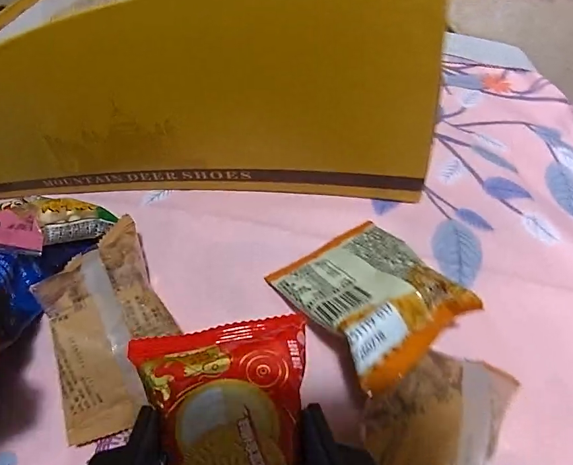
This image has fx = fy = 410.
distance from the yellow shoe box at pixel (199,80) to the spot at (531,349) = 18.8 cm
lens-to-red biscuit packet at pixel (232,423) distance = 10.5 cm
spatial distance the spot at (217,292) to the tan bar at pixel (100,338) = 5.9 cm
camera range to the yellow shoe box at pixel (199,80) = 17.1 cm
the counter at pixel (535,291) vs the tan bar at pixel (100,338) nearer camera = the tan bar
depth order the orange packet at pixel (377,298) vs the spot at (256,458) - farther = the orange packet at pixel (377,298)
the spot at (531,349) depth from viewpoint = 15.3 cm
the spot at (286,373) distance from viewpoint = 11.5 cm
